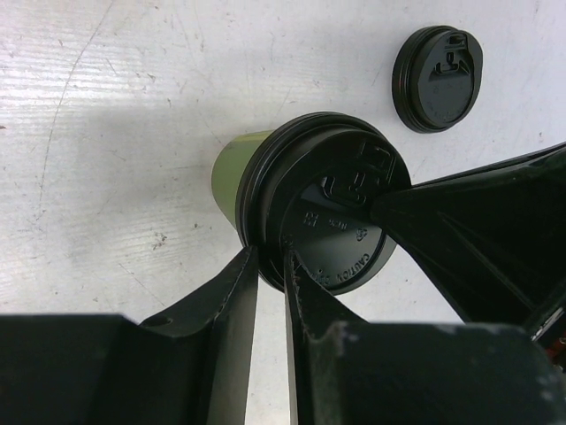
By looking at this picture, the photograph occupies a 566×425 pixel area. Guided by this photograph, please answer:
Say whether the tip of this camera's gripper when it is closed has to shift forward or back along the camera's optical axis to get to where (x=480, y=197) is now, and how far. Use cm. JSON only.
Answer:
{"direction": "back", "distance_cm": 3.0}

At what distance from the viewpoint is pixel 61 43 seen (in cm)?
18.9

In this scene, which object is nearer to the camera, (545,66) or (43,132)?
(43,132)

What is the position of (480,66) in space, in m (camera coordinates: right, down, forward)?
(0.177, -0.133, 0.306)

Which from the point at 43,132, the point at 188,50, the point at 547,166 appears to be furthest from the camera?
the point at 188,50

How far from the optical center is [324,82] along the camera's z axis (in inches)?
10.51

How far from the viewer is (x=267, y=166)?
0.146m

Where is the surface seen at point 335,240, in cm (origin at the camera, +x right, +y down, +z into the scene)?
(2.5, 1.1, 15.9)

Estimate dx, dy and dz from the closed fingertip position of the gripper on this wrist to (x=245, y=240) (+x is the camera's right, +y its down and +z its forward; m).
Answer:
(-0.011, -0.007, 0.005)

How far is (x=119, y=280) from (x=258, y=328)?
121mm

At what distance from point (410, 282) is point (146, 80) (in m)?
0.312

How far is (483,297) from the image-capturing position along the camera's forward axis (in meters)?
0.125

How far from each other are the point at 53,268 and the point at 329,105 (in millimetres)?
224

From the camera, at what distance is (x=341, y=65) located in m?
0.270

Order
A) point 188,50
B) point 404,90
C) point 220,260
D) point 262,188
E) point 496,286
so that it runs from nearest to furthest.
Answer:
point 496,286 < point 262,188 < point 188,50 < point 220,260 < point 404,90

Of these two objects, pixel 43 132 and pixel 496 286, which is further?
pixel 43 132

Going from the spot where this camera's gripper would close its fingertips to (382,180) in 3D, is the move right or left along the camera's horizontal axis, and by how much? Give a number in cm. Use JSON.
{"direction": "right", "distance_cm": 5.1}

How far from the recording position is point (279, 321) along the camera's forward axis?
0.999 feet

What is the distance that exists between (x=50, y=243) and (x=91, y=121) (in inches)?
3.09

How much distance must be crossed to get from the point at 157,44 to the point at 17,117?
0.089 metres

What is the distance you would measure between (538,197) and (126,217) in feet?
0.713

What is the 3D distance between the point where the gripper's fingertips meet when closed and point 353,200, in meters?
0.045

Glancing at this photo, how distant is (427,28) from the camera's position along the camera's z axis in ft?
0.954

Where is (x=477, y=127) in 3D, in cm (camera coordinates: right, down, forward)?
(20.4, -9.3, 35.8)

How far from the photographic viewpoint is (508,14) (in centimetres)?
33.8

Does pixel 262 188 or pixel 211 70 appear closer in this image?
pixel 262 188

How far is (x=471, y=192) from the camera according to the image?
0.400ft
